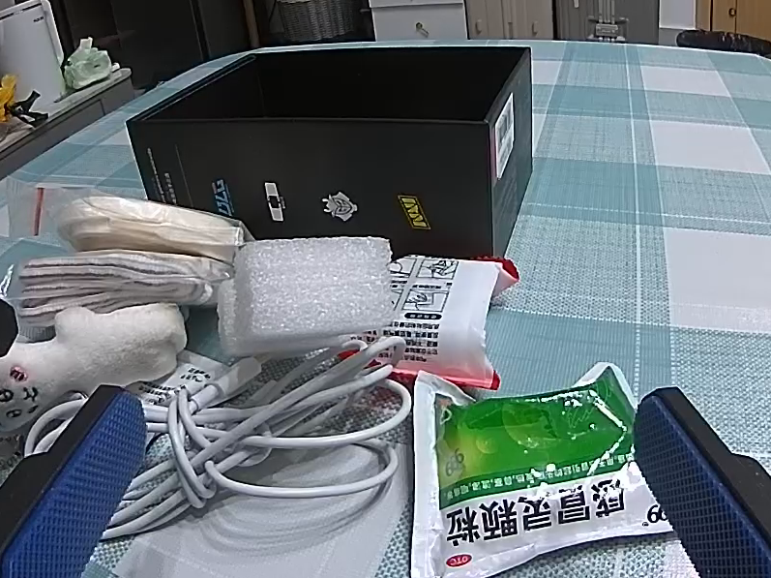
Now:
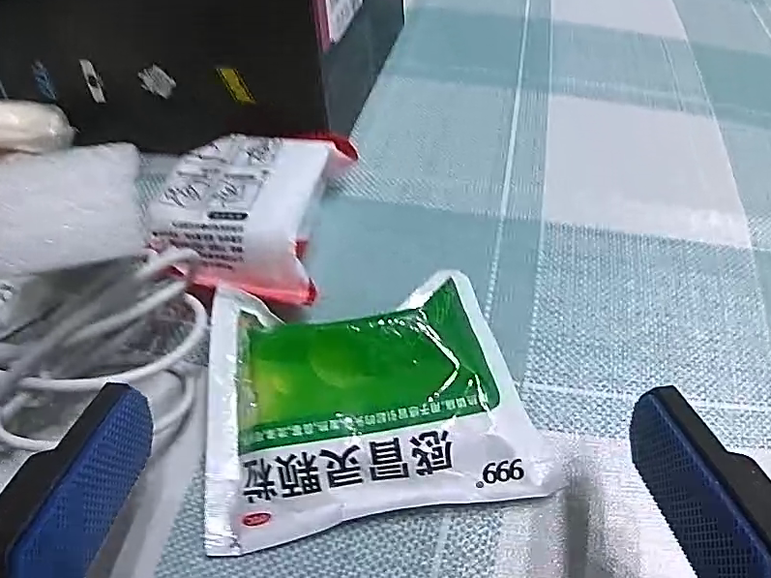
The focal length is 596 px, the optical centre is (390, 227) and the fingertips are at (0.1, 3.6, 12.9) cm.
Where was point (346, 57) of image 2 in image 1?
[503, 194]
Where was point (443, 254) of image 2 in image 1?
[595, 354]
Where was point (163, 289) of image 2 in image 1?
[373, 372]
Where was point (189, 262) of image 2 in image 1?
[394, 351]
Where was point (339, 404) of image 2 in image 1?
[533, 460]
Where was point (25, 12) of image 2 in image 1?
[205, 133]
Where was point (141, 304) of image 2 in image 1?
[356, 382]
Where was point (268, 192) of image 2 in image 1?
[454, 299]
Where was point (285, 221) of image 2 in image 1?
[472, 322]
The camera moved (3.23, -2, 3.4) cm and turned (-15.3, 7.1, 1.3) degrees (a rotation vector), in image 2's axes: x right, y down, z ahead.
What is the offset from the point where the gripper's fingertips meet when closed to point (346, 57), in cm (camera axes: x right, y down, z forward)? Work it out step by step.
In image 1: (503, 194)
Lens distortion: small
Corrected for the turn = (503, 194) rotated by (15.3, -7.1, -1.3) degrees = (429, 28)
Disparity in x = 429 − 346 = 83 px
Pixels from centre = 429 − 390 = 39 px
Depth = (focal length × move right − pixels from centre × move ahead) / disparity = (596 × 3.23 − 39 × 3.4) / 83 = (1925.08 − 132.6) / 83 = 1792.48 / 83 = 21.6 cm
Right of the camera ≈ -1.7 cm
Down from the camera ≈ -6.4 cm
Offset = (right, down, depth) − fingertips = (-1.7, -6.4, 21.6) − (0.1, 3.6, 12.9) = (-1.8, -10.0, 8.7) cm
If I closed now, would that point be between the fingertips? no
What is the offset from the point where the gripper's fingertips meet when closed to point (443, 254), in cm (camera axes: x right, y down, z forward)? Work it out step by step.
In image 1: (595, 354)
Lens distortion: too large to triangulate
Depth by eye ≈ 18.3 cm
Right of the camera = (x − centre x) × depth / focal length = (443 − 390) × 18.3 / 596 = 1.6 cm
Down from the camera = (y − centre y) × depth / focal length = (254 − 227) × 18.3 / 596 = 0.8 cm
Offset = (right, down, depth) − fingertips = (1.6, 0.8, 18.3) − (0.1, 3.6, 12.9) = (1.5, -2.8, 5.4) cm
If I closed now, would that point be between the fingertips? no
